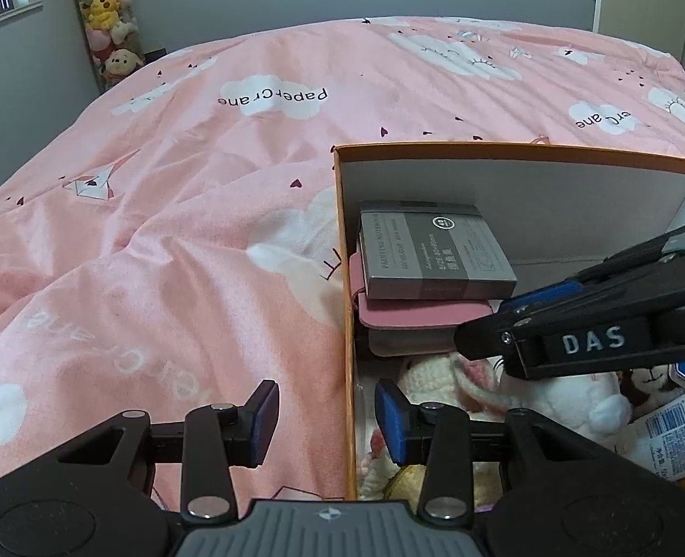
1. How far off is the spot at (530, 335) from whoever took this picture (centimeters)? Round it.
12 cm.
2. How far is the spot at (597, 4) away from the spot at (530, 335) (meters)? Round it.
2.30 m.
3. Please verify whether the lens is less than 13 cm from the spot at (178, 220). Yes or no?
No.
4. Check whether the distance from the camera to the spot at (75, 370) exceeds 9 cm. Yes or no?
Yes.
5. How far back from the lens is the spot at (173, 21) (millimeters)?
1589 mm.
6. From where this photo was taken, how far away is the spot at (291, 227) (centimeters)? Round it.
32 cm.
